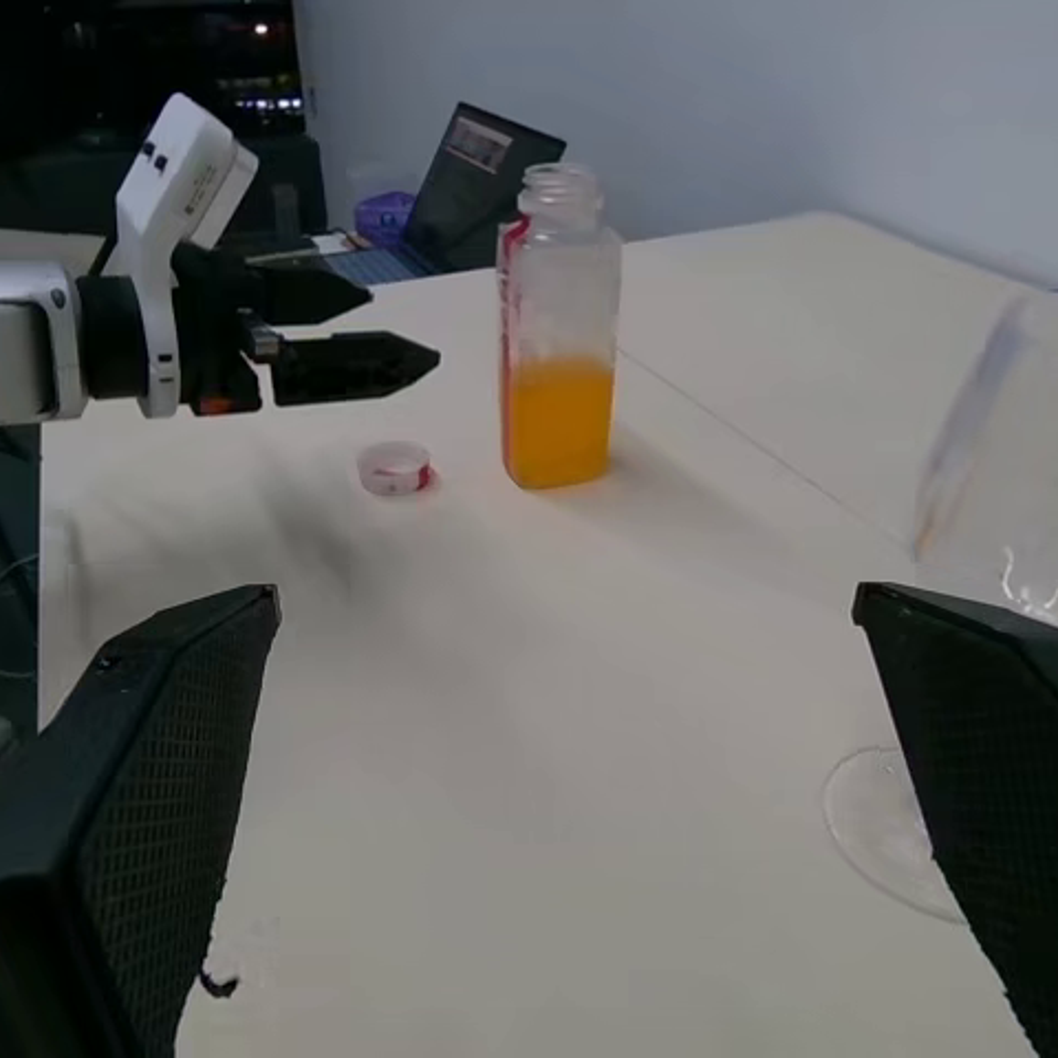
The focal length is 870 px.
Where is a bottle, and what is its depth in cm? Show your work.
Position in the image: (558, 258)
Endpoints: (559, 164), (559, 486)
Apparent size = 486 − 164 = 322 px
True size ≈ 15.9 cm
Distance = focal length × true size / apparent size = 870 × 15.9 / 322 = 43.0 cm
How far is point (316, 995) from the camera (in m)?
0.246
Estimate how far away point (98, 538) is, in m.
0.431
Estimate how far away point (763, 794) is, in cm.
30.5
